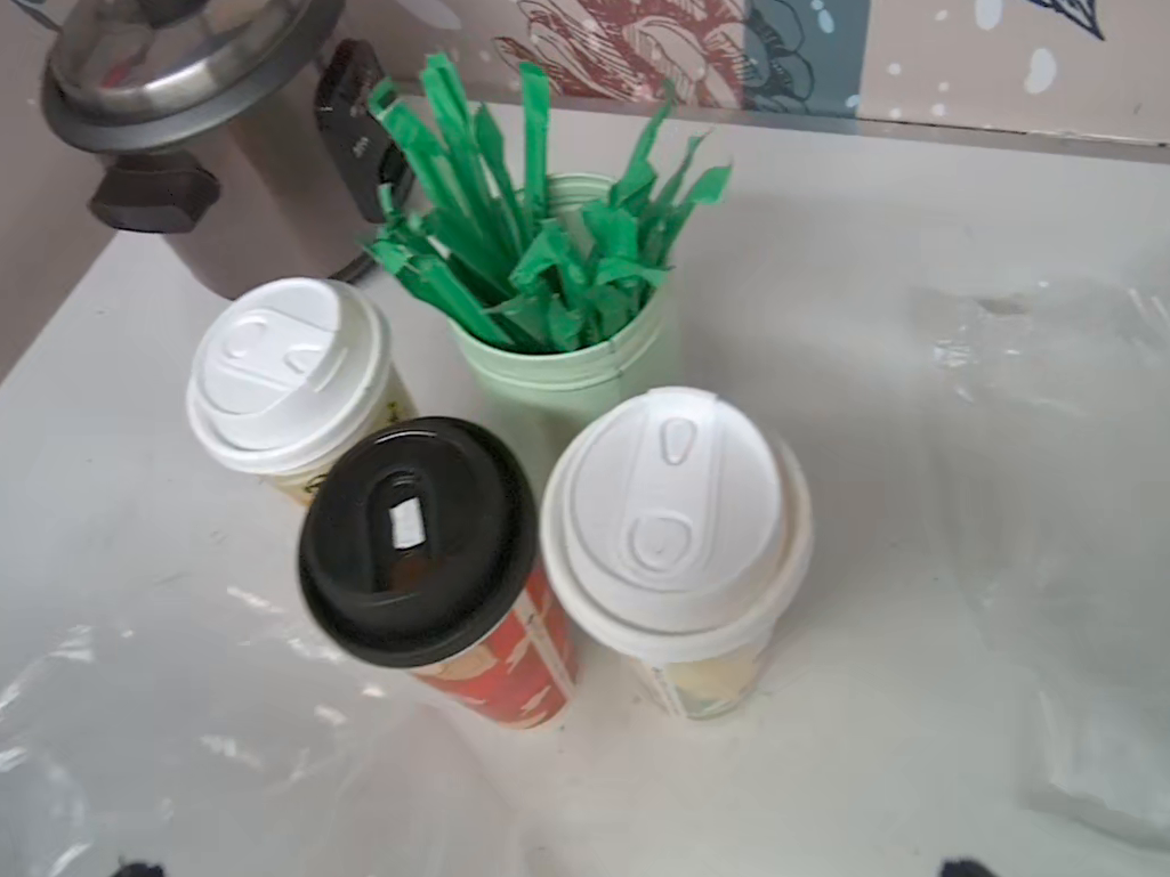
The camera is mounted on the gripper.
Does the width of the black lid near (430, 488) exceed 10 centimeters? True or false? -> false
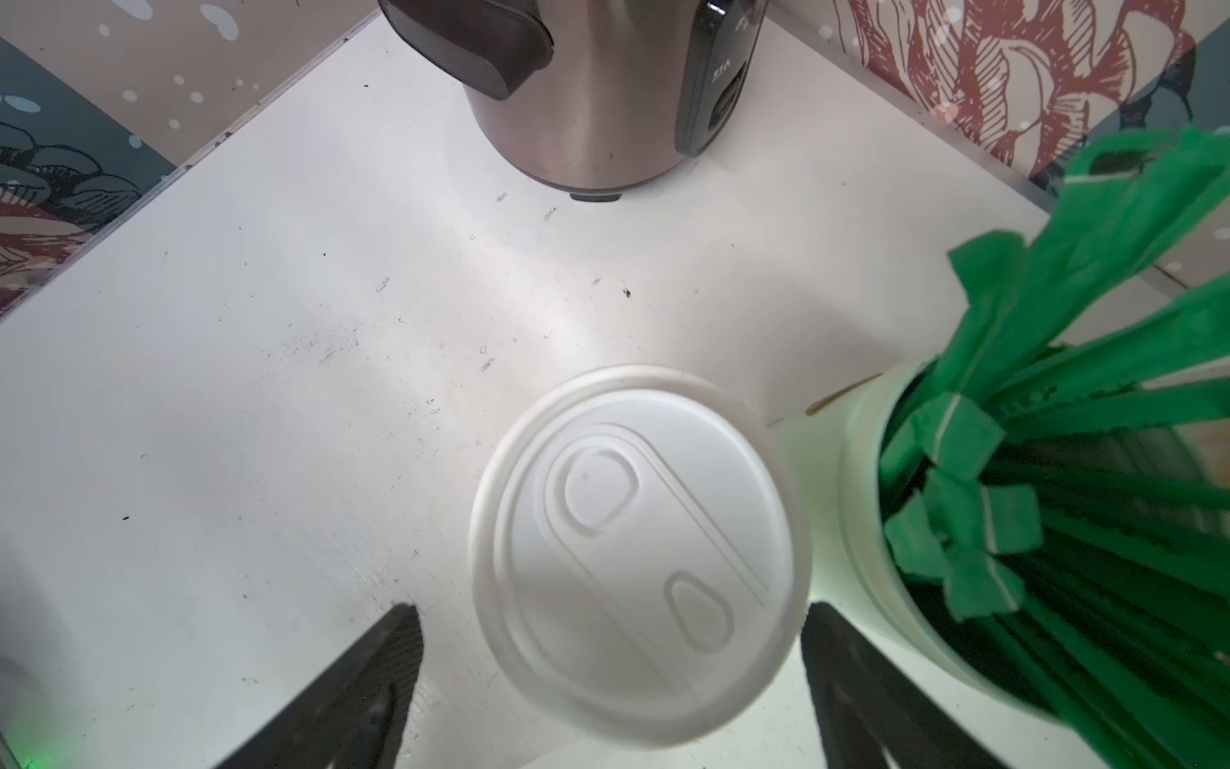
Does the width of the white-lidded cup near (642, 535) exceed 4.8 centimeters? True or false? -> true
